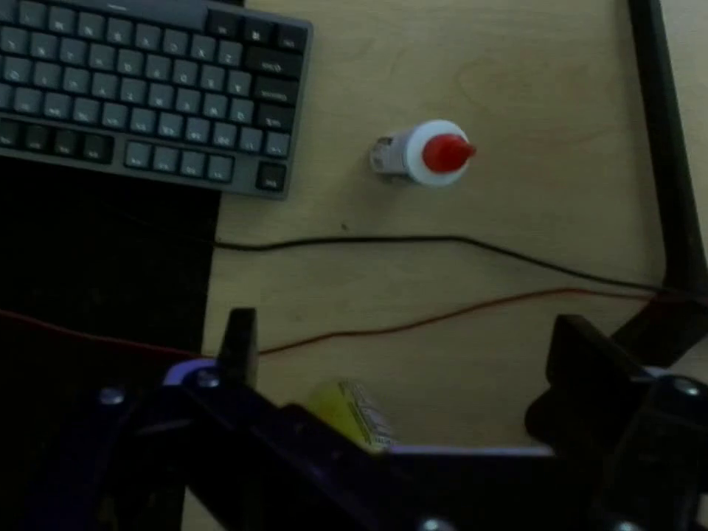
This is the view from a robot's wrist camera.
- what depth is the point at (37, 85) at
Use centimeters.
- Somewhere near 35.5 cm.
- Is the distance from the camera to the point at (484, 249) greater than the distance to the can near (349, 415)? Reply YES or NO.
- YES
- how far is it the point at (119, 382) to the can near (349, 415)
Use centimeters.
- approx 19.3 cm
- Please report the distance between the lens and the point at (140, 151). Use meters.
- Roughly 0.370 m from the viewpoint.
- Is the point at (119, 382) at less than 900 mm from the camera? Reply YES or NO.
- YES
